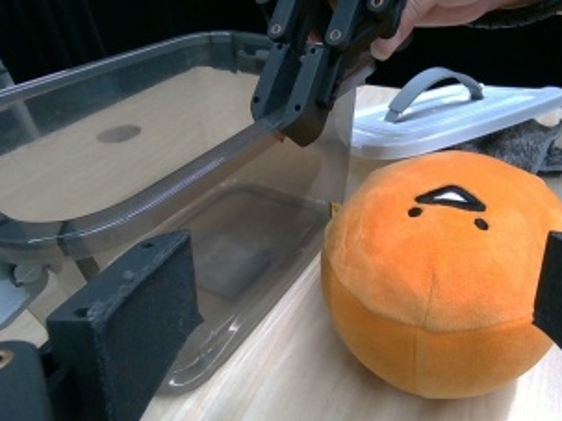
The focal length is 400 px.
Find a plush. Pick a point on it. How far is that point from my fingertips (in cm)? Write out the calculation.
Where the fingertips would meet: pixel (364, 249), depth: about 11.4 cm
Plush: pixel (442, 269), depth: about 15.1 cm
Ahead = object depth - fingertip depth = 15.1 - 11.4 = 3.7 cm
Right of the fingertips: about 3.2 cm
Down from the fingertips: about 1.0 cm
Distance = sqrt(ahead^2 + right^2 + down^2) = sqrt(3.7^2 + 3.2^2 + 1.0^2) = 5.0 cm
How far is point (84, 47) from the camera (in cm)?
199.1
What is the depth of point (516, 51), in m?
0.996
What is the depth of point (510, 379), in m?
0.169
